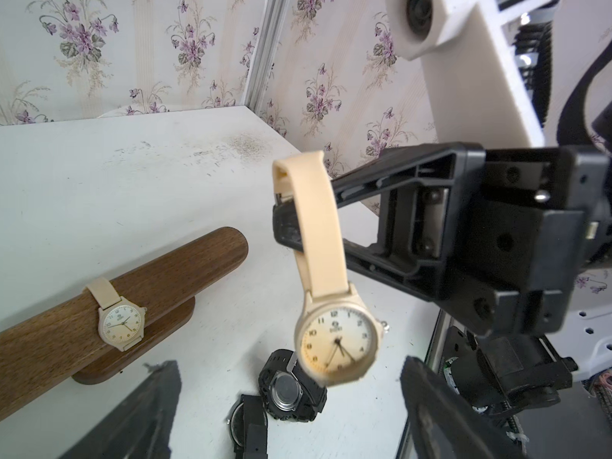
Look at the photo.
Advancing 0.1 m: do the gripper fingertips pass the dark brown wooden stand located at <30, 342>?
Yes.

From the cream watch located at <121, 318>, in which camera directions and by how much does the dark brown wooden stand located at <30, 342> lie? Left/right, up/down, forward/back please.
0.047 m to the left; 0.007 m down; 0.028 m back.

